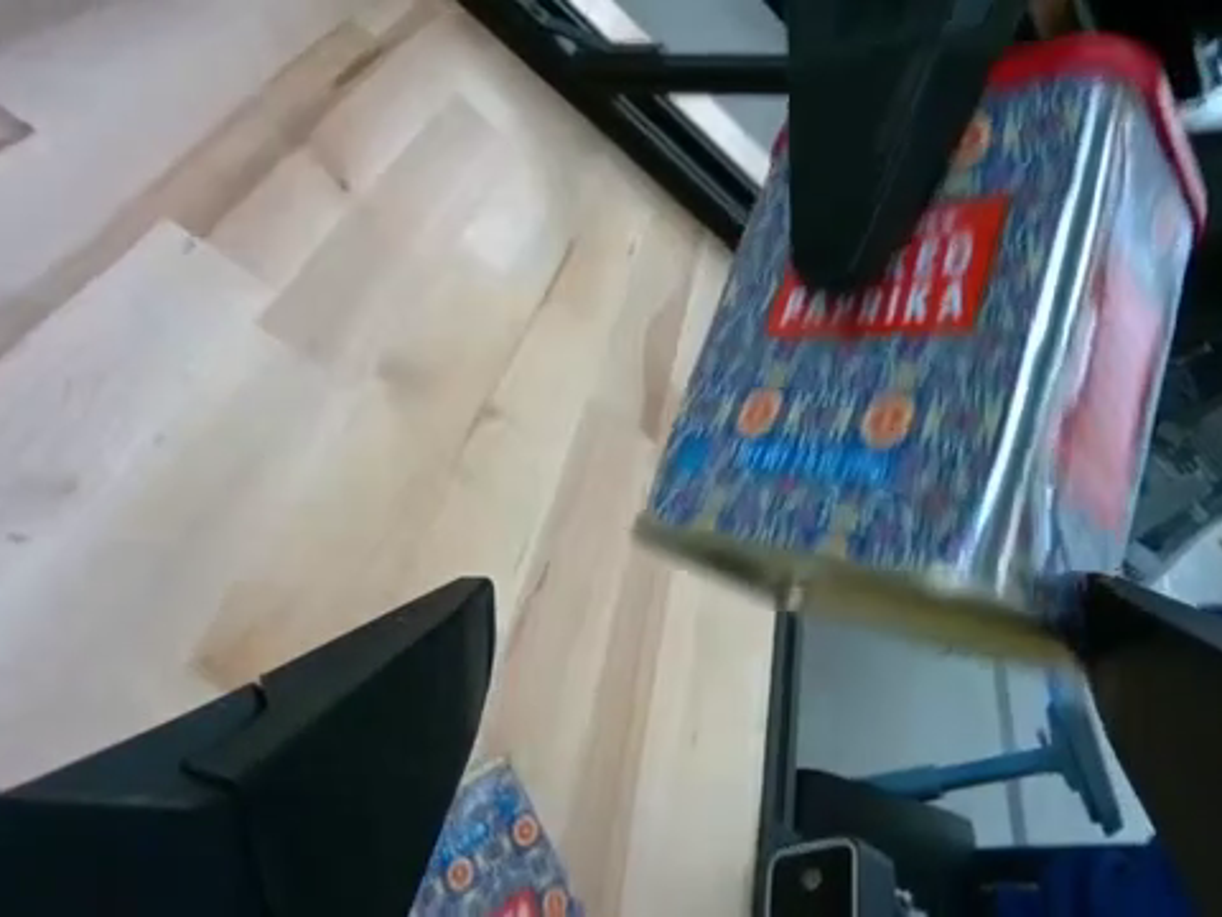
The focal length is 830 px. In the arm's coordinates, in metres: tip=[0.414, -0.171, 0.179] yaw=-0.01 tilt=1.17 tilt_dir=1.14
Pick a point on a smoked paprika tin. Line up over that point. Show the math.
Smoked paprika tin: at (907, 441)
Where the gripper would land: (791, 610)
Offset right in the picture ≈ -0.003 m
Offset up in the picture ≈ 0.013 m
Picture right, in the arm's axes = (cos(yaw), sin(yaw)) = (cos(-0.01), sin(-0.01)) = (1.000, -0.010)
Picture up, in the arm's axes = (-sin(yaw), cos(yaw)) = (0.010, 1.000)
Move = offset right × picture right + offset up × picture up = -0.003 × (1.000, -0.010) + 0.013 × (0.010, 1.000) = (-0.003, 0.013) m
Goal = tip + move = (0.414, -0.171) + (-0.003, 0.013) = (0.411, -0.158) m
Length of the move = √((-0.003)² + 0.013²) = 0.013 m
Already lined up (within 0.02 m)? 0.013 < 0.02, so yes
